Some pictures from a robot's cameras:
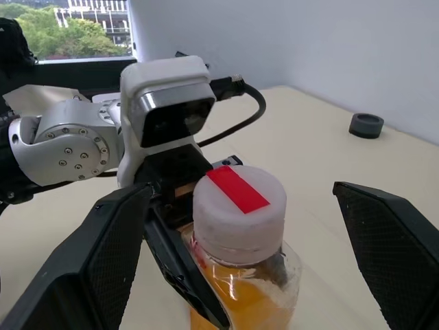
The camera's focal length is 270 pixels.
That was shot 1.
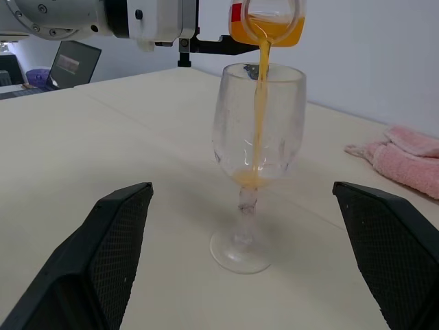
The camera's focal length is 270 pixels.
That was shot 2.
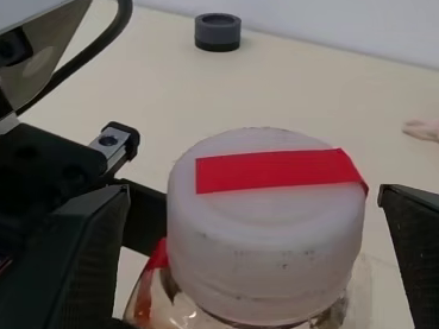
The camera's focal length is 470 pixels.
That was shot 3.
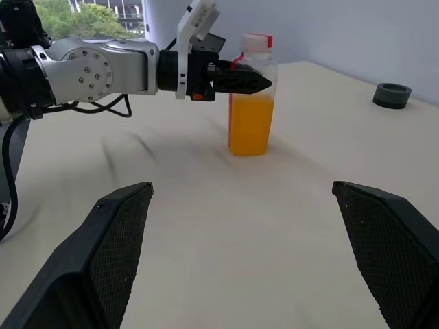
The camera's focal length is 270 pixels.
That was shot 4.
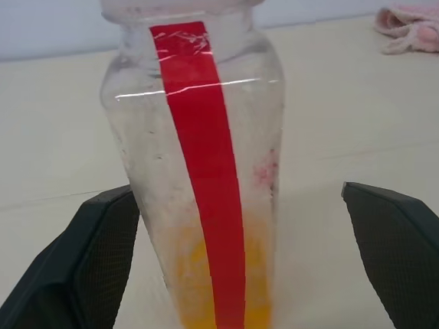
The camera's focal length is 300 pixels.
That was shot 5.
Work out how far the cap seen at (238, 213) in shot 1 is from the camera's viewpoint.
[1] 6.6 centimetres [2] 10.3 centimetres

[2]

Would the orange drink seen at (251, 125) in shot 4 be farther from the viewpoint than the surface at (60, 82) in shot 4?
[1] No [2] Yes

[2]

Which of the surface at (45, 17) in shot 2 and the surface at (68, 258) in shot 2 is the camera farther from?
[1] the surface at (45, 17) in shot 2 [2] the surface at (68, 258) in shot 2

[1]

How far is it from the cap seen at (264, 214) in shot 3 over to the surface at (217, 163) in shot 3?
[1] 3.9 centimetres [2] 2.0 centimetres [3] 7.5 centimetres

[2]

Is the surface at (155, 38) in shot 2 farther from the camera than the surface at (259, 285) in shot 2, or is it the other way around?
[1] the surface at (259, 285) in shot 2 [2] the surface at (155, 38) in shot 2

[1]

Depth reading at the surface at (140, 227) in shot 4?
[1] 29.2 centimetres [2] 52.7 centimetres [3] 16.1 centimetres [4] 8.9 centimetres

[4]

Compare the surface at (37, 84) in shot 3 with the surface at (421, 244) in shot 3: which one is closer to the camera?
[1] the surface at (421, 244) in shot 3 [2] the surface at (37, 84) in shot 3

[1]

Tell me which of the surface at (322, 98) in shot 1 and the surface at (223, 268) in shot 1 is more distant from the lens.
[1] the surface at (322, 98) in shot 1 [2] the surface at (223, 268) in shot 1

[1]

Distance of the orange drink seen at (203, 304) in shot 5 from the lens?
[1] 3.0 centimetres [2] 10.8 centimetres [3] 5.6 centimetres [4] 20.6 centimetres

[2]

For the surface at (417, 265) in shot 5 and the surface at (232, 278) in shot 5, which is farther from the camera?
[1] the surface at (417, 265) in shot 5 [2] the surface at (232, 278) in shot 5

[2]

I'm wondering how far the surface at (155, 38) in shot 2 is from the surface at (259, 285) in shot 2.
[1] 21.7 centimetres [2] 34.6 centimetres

[1]

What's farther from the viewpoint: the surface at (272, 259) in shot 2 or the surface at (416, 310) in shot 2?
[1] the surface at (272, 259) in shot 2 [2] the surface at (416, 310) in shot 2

[1]

